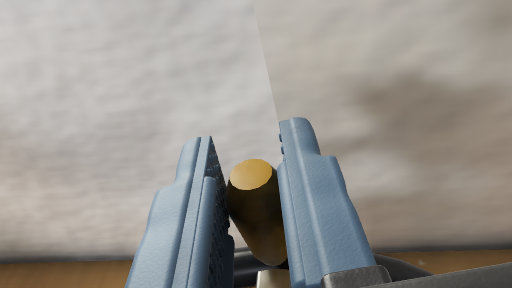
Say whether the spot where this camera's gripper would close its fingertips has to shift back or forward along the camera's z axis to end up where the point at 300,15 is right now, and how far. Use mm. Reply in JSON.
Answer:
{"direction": "forward", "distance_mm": 160}

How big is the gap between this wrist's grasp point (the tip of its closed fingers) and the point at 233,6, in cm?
19.4

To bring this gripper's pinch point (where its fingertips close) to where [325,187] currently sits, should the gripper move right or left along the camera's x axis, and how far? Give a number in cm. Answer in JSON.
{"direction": "right", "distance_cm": 1.8}

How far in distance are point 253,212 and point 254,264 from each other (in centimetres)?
3.8

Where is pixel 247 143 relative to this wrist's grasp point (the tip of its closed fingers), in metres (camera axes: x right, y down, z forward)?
(-0.007, -0.007, 0.250)

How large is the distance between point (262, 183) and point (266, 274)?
0.150 feet

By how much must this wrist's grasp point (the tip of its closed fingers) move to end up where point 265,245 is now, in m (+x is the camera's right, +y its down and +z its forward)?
(0.004, 0.028, -0.008)

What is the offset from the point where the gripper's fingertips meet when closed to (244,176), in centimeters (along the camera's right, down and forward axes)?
(-0.3, 0.4, -1.8)

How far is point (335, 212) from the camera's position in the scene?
0.315 ft

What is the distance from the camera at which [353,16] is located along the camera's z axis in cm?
31.0

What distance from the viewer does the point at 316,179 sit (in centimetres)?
10.9

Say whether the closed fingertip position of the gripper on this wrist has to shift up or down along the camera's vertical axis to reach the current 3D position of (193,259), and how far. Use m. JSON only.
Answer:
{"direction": "down", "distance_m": 0.019}

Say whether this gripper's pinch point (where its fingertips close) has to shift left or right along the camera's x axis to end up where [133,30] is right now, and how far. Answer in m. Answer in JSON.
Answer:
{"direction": "left", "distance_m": 0.095}

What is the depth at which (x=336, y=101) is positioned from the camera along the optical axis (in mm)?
361

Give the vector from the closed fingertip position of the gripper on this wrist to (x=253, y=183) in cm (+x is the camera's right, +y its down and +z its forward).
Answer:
(0.0, 0.6, -2.1)

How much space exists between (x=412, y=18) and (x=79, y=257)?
0.499 metres

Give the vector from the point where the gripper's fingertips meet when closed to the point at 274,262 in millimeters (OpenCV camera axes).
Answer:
(8, 37, 1)

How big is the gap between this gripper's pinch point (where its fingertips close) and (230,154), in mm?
263

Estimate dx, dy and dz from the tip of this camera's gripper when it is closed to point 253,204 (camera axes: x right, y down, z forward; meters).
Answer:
(0.000, 0.012, -0.021)

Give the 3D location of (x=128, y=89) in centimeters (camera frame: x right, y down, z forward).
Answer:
(-11.2, -4.8, 37.5)
